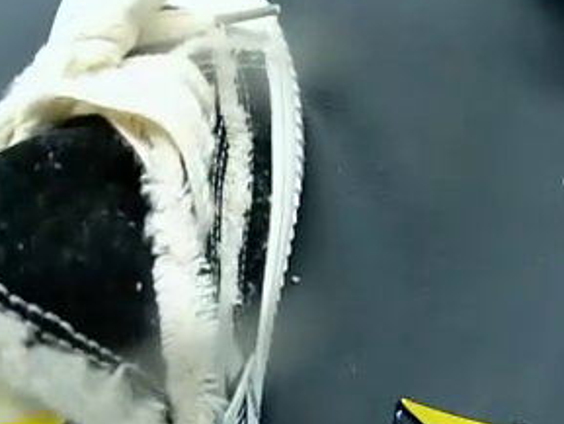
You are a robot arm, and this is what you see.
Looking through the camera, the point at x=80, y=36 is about 0.087 meters away.
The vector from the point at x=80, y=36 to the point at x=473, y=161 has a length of 0.156 meters.
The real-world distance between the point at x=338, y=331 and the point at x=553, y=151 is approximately 0.135 meters.
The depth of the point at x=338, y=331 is 0.164 meters.
